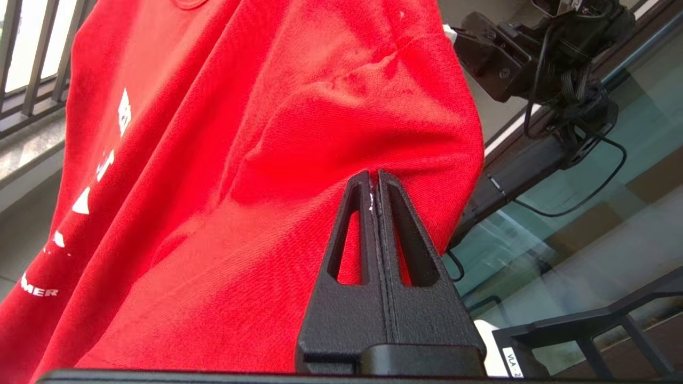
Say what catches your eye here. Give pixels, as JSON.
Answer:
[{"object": "garment", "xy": [240, 160]}]

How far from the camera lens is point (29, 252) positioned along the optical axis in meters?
1.08
